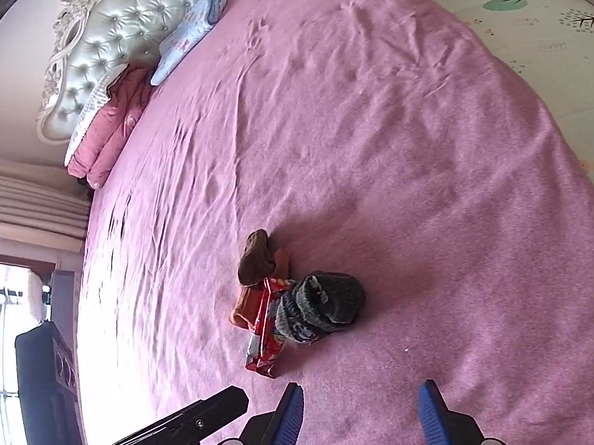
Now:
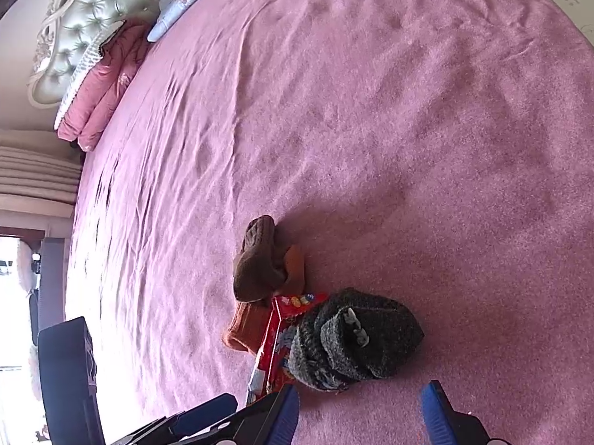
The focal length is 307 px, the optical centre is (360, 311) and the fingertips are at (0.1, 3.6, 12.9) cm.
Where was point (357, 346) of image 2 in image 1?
[320, 303]
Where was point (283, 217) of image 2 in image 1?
[273, 230]
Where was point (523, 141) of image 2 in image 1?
[436, 155]
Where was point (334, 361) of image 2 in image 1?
[304, 313]
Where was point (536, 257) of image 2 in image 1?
[443, 232]
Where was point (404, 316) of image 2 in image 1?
[350, 280]
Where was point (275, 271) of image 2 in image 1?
[267, 263]
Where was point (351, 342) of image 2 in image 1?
[316, 300]
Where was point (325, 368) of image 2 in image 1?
[299, 321]
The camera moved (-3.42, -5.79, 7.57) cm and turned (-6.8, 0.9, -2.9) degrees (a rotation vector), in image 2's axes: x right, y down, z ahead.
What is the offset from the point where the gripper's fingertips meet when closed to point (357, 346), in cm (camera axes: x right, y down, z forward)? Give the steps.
In image 1: (320, 303)
Lens distortion: small
Without the rotation = (320, 303) rotated by (6.8, -0.9, 2.9) degrees = (316, 264)
Shift in y = 264 - 346 = -82 px
Pixels from centre = 264 - 311 = -47 px
Depth = (focal length · move down - pixels from centre · move ahead) / shift = (307 · (-5.79) - (-47) · 7.57) / (-82) = (-1777.53 - (-355.79)) / (-82) = -1421.74 / (-82) = 17.3 cm
Right of the camera = (x - centre x) · depth / focal length = (357 - 360) · 17.3 / 307 = -0.2 cm
Down from the camera = (y - centre y) · depth / focal length = (346 - 311) · 17.3 / 307 = 2.0 cm
From the fingertips = (right, down, depth) - fingertips = (-0.2, 2.0, 17.3) - (0.1, 3.6, 12.9) = (-0.3, -1.6, 4.4) cm
Between the fingers? no
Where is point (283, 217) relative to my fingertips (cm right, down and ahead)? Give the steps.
In image 1: (273, 230)
Lens distortion: small
Without the rotation = (273, 230) rotated by (6.8, -0.9, 2.9) degrees = (269, 184)
Shift in y = 184 - 217 = -33 px
Pixels from centre = 184 - 311 = -127 px
Depth = (focal length · move down - pixels from centre · move ahead) / shift = (307 · (-5.79) - (-127) · 7.57) / (-33) = (-1777.53 - (-961.39)) / (-33) = -816.14 / (-33) = 24.7 cm
Right of the camera ≈ -6.6 cm
Down from the camera ≈ -8.0 cm
From the fingertips = (right, down, depth) - fingertips = (-6.6, -8.0, 24.7) - (0.1, 3.6, 12.9) = (-6.7, -11.6, 11.8) cm
Between the fingers? no
